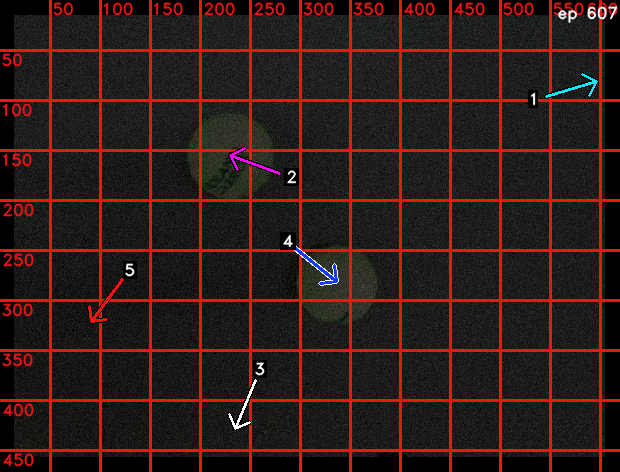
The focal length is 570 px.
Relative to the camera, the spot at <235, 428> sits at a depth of five hundred fifty-one millimetres.
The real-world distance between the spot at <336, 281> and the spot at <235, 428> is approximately two hundred one millimetres.
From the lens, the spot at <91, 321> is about five hundred seven millimetres away.
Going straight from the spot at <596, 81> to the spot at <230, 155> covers three hundred eighteen millimetres.
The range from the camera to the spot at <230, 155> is four hundred twenty-seven millimetres.
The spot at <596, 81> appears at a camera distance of five hundred four millimetres.
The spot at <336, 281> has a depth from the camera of four hundred sixty-six millimetres.
